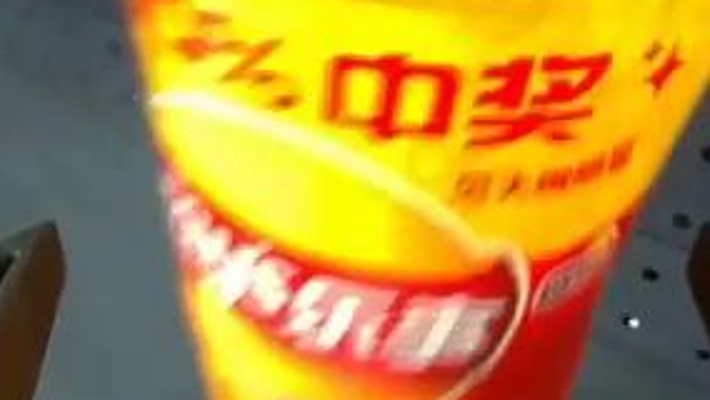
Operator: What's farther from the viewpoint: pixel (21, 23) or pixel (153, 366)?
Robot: Pixel (21, 23).
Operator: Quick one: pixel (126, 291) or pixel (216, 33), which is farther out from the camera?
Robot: Pixel (126, 291).
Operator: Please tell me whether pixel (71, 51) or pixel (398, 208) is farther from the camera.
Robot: Pixel (71, 51).
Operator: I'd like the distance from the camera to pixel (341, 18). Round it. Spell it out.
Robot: Seven centimetres.
